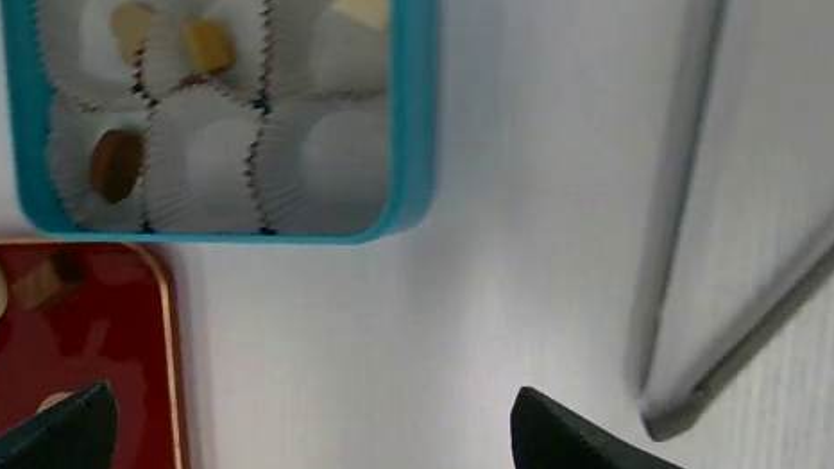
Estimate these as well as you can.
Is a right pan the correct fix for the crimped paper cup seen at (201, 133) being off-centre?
No.
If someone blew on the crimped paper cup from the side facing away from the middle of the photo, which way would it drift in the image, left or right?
Right.
